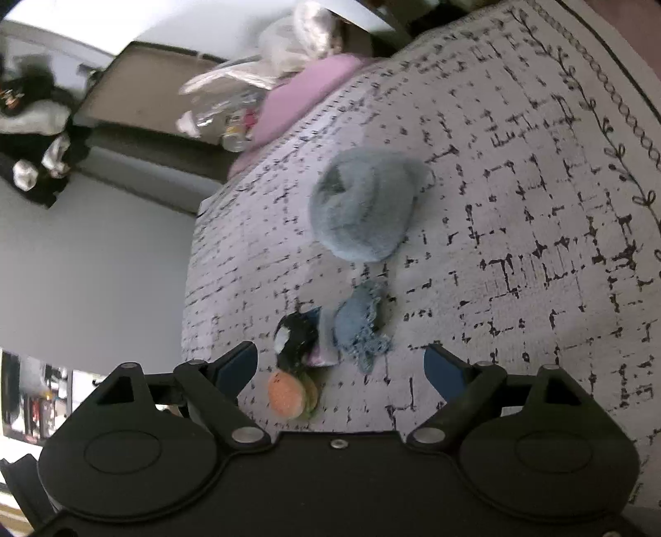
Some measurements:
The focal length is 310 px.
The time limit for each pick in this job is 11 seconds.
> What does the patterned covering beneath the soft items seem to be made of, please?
It seems to be made of woven fabric.
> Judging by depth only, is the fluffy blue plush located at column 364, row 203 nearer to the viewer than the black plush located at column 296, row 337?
Yes.
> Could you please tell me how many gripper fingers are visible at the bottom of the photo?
Two gripper fingers are visible.
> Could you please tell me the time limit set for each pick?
The time limit for each pick is 11 seconds.
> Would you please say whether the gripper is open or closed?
The gripper is open.
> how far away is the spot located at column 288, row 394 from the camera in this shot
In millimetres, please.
Approx. 250 mm.
